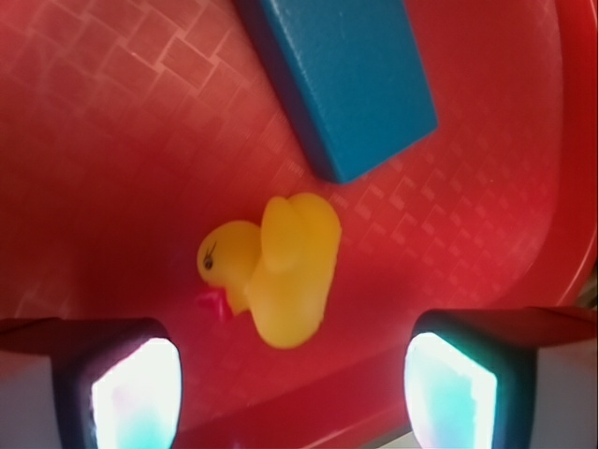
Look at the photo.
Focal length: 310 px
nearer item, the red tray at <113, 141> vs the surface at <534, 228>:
the red tray at <113, 141>
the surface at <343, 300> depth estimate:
9.5 centimeters
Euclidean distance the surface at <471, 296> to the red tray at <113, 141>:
12.7 centimeters
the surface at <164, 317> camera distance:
7.7 centimeters
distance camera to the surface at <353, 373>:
10.2 centimeters
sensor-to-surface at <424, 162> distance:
9.0 centimeters
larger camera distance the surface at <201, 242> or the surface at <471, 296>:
the surface at <471, 296>
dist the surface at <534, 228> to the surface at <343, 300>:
8.7 centimeters
